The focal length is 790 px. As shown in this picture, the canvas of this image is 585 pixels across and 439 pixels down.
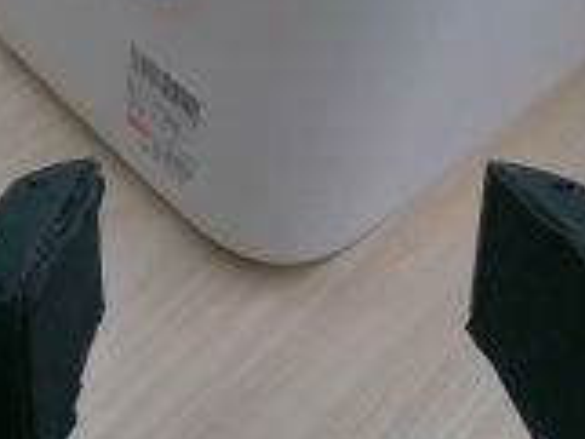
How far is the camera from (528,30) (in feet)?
0.664

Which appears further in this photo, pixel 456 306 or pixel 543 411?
pixel 456 306

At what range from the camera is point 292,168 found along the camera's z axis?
0.184 metres

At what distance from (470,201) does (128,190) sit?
11.0 centimetres

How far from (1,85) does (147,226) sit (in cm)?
7.5

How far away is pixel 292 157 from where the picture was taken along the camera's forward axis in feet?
0.593

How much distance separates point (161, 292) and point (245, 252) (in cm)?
2.7

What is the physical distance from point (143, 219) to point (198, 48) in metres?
0.081

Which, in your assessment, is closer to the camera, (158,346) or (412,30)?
(412,30)

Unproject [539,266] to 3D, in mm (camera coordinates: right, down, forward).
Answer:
(27, 5, 90)

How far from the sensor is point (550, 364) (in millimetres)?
89

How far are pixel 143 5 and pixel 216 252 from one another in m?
0.084

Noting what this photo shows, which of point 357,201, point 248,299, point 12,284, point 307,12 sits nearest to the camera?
point 12,284

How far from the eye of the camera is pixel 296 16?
146 mm

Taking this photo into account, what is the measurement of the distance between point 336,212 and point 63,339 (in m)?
0.126

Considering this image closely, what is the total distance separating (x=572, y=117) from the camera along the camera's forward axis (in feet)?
0.957

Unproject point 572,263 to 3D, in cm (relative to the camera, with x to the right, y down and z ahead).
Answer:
(2.9, 0.4, 8.4)

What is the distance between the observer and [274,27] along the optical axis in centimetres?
15.0

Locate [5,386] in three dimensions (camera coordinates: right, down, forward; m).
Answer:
(-0.027, 0.016, 0.072)

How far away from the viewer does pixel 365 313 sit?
0.229 meters

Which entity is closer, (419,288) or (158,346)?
(158,346)

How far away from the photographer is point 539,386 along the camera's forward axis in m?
0.092

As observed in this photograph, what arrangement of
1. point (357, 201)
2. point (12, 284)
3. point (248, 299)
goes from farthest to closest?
point (248, 299)
point (357, 201)
point (12, 284)
